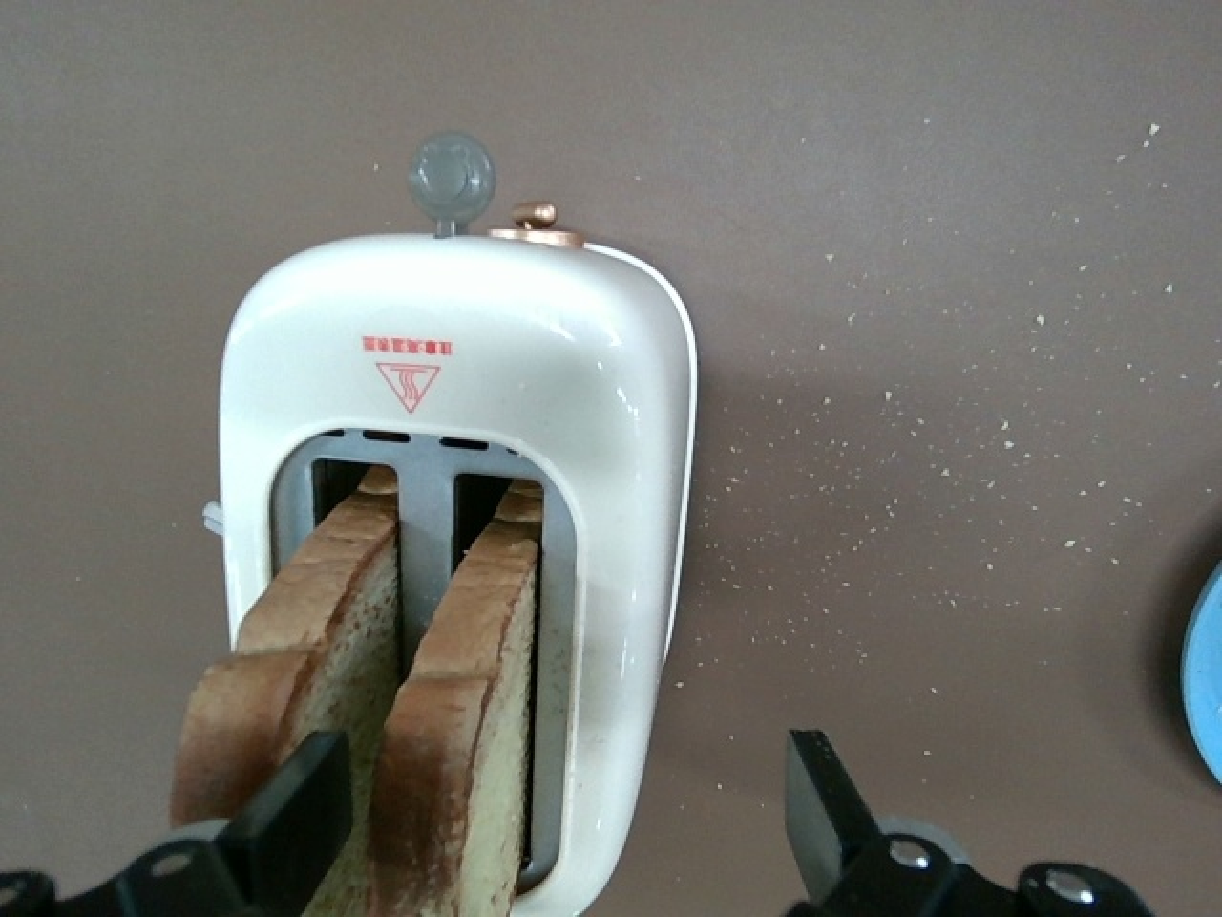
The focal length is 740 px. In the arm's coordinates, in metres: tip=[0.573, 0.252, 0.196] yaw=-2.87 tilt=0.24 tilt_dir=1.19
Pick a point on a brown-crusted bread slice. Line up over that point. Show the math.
Brown-crusted bread slice: pixel (447, 812)
Where the gripper would land: (602, 650)
Error right in the image ≈ -0.019 m
Error up in the image ≈ 0.003 m
Image right, in the arm's axes = (cos(yaw), sin(yaw)) = (cos(-2.87), sin(-2.87)) = (-0.963, -0.268)
Image up, in the arm's axes = (-sin(yaw), cos(yaw)) = (0.268, -0.963)
Move = error right × image right + error up × image up = -0.019 × (-0.963, -0.268) + 0.003 × (0.268, -0.963) = (0.019, 0.002) m
Goal = tip + move = (0.573, 0.252) + (0.019, 0.002) = (0.592, 0.254) m
Distance to move = √(0.019² + 0.002²) = 0.019 m
Lined up already (within 0.02 m)? 0.019 < 0.02, so yes
